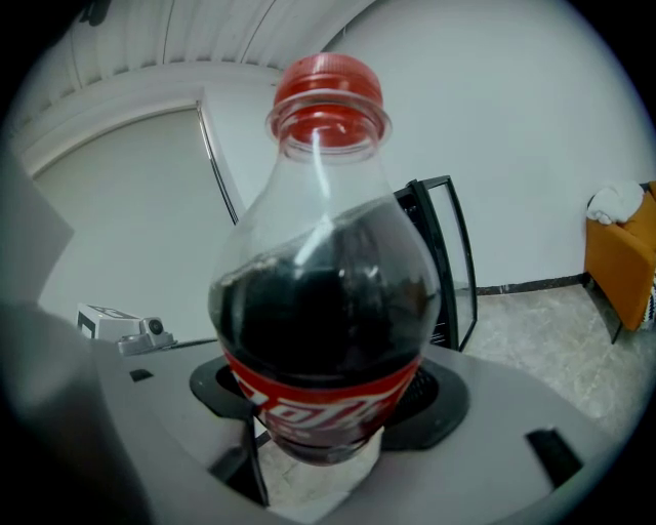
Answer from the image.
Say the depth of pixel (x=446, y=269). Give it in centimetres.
62.0 cm.
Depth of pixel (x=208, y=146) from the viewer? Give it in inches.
34.1 in.
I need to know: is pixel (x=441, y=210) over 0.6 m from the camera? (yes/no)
Yes.
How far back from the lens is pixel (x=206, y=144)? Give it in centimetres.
85.8 cm.
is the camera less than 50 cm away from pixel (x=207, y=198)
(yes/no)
No.
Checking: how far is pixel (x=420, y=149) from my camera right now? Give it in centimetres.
88.8 cm.
